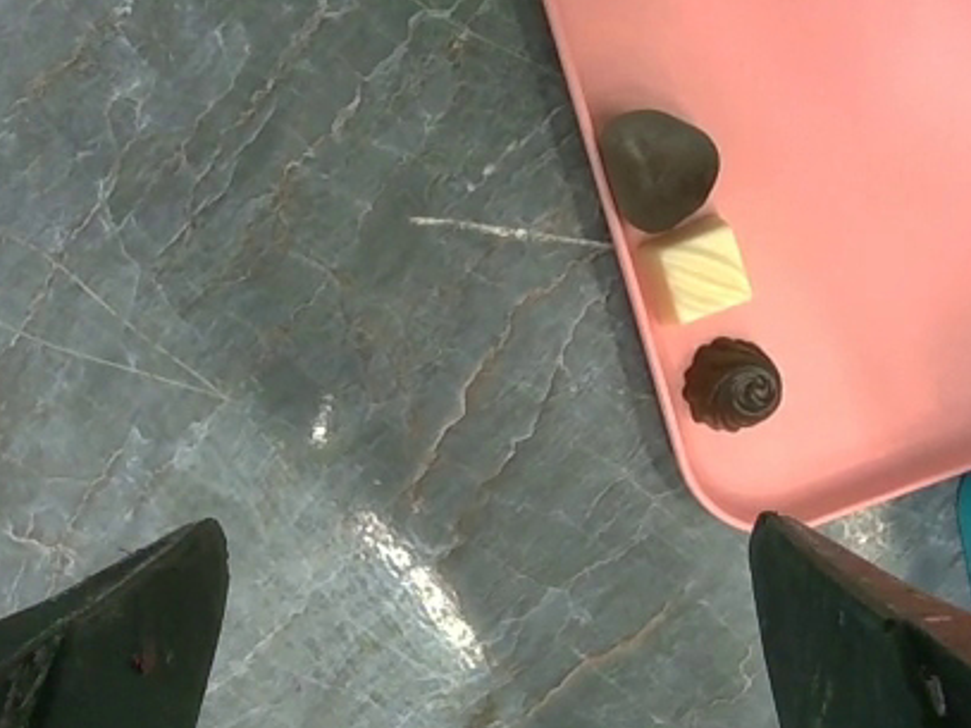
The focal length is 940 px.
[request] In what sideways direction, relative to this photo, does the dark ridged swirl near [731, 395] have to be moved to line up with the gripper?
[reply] left
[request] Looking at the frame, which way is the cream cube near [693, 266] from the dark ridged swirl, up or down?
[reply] up
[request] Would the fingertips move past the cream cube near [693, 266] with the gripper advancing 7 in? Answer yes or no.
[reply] yes
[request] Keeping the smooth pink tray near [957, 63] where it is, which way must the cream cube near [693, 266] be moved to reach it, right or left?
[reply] right
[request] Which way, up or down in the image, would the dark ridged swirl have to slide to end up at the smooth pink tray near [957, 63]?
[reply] up
